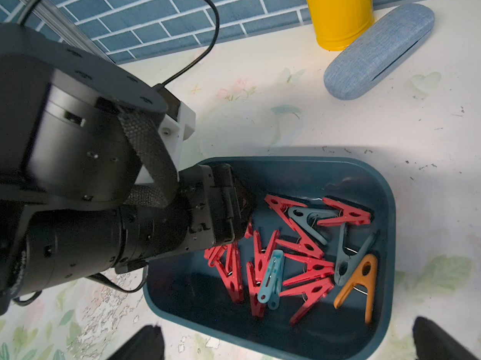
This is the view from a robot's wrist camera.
Suppose the image were accidentally flipped top-to-bottom. On which side of centre would the red clip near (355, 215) then be, left or right? right
Sorting detections by x ascending, would the blue case near (396, 36) come after or before an object sitting exactly at the image centre? after
After the wrist spins the camera 180 degrees about its viewing axis, where does the red clip appear, right or left? left
Between the blue case near (396, 36) and the image centre, which has the larger pixel x-coordinate, the object or the centre? the object
